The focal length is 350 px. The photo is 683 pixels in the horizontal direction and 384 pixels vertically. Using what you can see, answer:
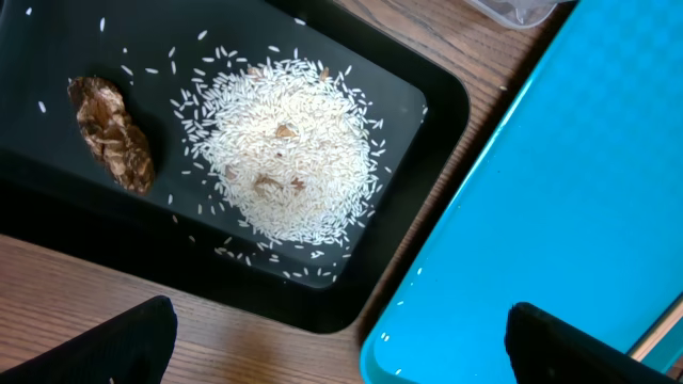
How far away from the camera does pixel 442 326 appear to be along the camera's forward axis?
297mm

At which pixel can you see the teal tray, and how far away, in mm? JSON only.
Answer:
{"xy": [555, 192], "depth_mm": 273}

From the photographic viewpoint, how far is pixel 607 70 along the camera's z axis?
24.8 cm

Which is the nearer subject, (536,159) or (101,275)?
(101,275)

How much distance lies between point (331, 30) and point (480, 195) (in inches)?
6.30

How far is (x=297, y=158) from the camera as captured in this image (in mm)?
228

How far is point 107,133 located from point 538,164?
0.292 metres

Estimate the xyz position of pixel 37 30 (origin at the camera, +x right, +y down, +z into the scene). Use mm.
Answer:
(-169, -90, 191)

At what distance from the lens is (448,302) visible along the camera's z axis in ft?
0.950

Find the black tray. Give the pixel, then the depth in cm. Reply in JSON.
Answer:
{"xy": [64, 192], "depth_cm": 21.7}

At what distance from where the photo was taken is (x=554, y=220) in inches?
11.07

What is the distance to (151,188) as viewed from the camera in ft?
0.741

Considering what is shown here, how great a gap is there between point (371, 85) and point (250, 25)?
0.083 metres

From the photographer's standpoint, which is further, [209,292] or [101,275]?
[101,275]

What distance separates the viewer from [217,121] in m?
0.218

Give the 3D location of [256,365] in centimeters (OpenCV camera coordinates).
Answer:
(-7.0, 14.0, 28.0)

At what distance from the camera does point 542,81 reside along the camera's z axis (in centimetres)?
24.3

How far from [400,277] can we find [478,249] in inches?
2.64
